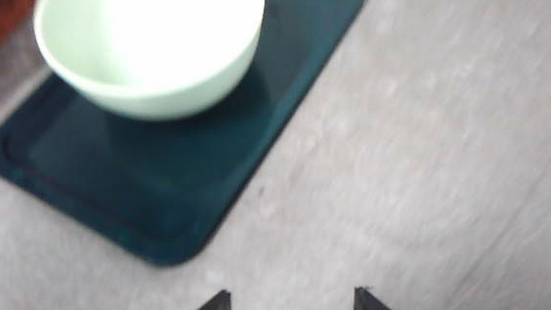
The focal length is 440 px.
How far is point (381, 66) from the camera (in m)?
0.316
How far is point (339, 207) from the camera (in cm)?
27.0
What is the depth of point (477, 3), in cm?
34.1
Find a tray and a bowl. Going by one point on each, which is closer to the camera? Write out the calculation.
Tray: pixel (168, 181), depth ≈ 27.5 cm
Bowl: pixel (152, 35), depth ≈ 30.9 cm
Compare the depths: 27.5 < 30.9
Closer: tray
